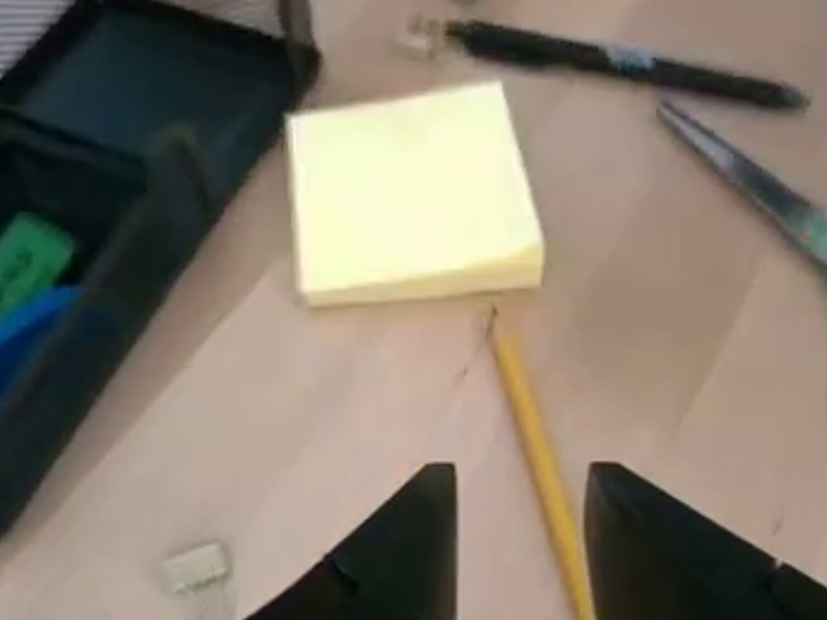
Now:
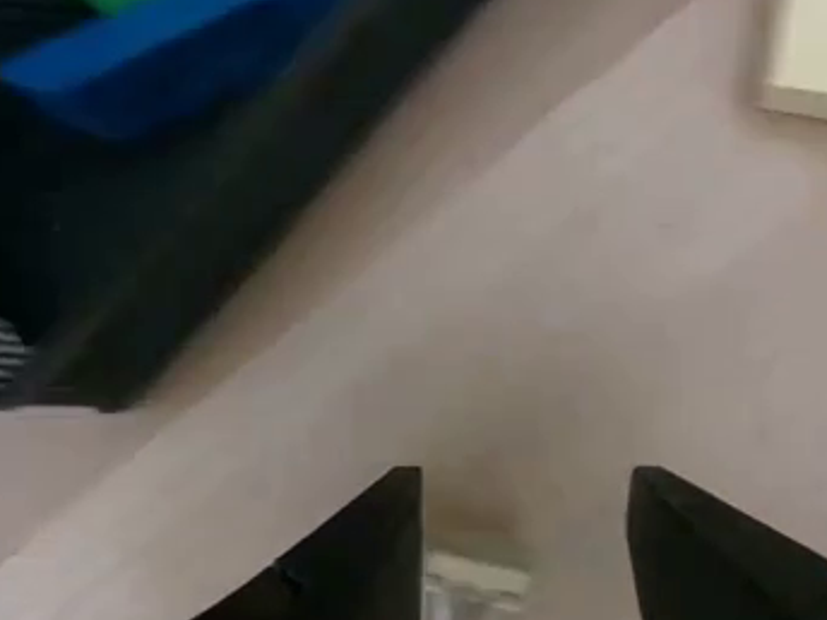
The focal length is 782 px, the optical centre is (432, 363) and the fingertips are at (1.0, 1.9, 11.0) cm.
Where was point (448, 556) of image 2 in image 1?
[179, 556]
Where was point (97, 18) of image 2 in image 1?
out of view
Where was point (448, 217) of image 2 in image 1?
[166, 395]
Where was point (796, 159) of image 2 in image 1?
[335, 323]
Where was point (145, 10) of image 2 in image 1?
out of view
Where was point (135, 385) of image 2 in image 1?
[8, 523]
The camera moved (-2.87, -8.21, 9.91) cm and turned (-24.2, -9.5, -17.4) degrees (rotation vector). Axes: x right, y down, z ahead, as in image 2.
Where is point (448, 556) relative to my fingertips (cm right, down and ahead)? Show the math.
Same point in image 1: (179, 556)
Lens distortion: small
Without the rotation = (179, 556) rotated by (24.2, 9.5, 17.4) degrees = (321, 161)
Disparity in y = 161 - 556 = -395 px
Pixels from centre = 161 - 363 = -202 px
Depth = (focal length * move down - pixels from centre * move ahead) / disparity = (782 * (-8.21) - (-202) * 9.91) / (-395) = (-6420.22 - (-2001.82)) / (-395) = -4418.4 / (-395) = 11.2 cm
Right of the camera = (x - centre x) * depth / focal length = (448 - 432) * 11.2 / 782 = 0.2 cm
Down from the camera = (y - centre y) * depth / focal length = (556 - 363) * 11.2 / 782 = 2.8 cm
From the fingertips = (right, down, depth) - fingertips = (0.2, 2.8, 11.2) - (1.0, 1.9, 11.0) = (-0.8, 0.9, 0.2) cm
Between the fingers? yes
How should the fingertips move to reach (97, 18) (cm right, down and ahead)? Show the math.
Same point in image 1: out of view, so can't triangulate
Depth by eye ≈ 11.2 cm
Right of the camera = (x - centre x) * depth / focal length = (97 - 432) * 11.2 / 782 = -4.8 cm
Down from the camera = (y - centre y) * depth / focal length = (18 - 363) * 11.2 / 782 = -4.9 cm
From the fingertips = (right, down, depth) - fingertips = (-4.8, -4.9, 11.2) - (1.0, 1.9, 11.0) = (-5.8, -6.8, 0.2) cm
Between the fingers? no
